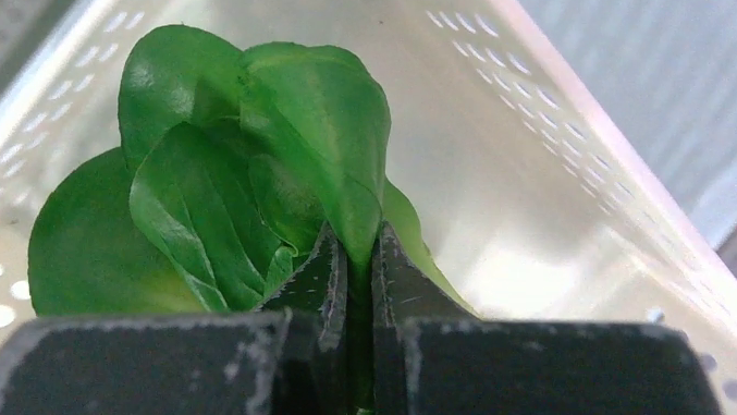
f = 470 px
- How wide is the green leaf seen at (195, 214), for grasping purposes?
- Width-wise, the green leaf seen at (195, 214) comes in at 3.1 centimeters.
- how long is the green leaf seen at (195, 214) actually, not in the image
- The real-world length of the green leaf seen at (195, 214) comes to approximately 5.0 centimeters.
- From this vantage point, how far off is the white basket?
- The picture puts the white basket at a depth of 24.3 centimeters.
- Not the pixel distance, the real one: how far is the green leaf seen at (195, 214) from the white basket seen at (563, 239)?
- Straight-line distance, the green leaf seen at (195, 214) to the white basket seen at (563, 239): 18.8 centimeters.
